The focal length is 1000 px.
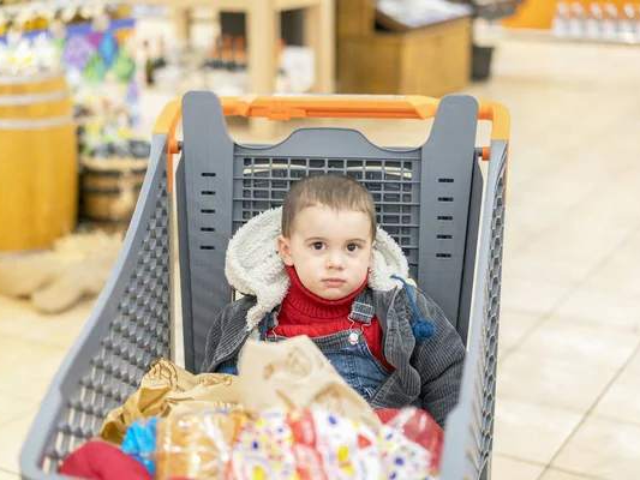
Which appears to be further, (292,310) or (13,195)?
(13,195)

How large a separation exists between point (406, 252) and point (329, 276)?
9.2 inches

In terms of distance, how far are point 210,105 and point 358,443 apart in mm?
857

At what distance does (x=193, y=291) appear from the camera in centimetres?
203

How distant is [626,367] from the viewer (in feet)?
9.86

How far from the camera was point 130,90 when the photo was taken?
4.88 m

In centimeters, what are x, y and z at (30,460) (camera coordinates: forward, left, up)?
(127, 37, -28)

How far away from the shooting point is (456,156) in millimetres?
1919

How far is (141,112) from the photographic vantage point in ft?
18.5

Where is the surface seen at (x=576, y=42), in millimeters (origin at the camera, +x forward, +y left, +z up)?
(10309, -2651, 2038)

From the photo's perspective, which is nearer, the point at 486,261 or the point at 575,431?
the point at 486,261

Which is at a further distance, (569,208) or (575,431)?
(569,208)

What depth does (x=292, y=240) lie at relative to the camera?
1.86m

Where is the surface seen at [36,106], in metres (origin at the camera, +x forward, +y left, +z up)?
(3.45, 0.97, 0.46)

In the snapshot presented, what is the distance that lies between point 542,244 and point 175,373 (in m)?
2.72

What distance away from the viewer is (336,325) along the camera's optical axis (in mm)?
1878

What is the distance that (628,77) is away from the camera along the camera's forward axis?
27.5 feet

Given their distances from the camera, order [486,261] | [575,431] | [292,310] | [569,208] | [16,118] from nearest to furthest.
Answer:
[486,261] < [292,310] < [575,431] < [16,118] < [569,208]

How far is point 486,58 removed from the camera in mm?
8112

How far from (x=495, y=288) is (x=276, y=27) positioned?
4.10m

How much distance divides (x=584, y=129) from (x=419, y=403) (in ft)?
16.5

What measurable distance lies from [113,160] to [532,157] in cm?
277

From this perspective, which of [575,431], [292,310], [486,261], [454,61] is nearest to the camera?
[486,261]
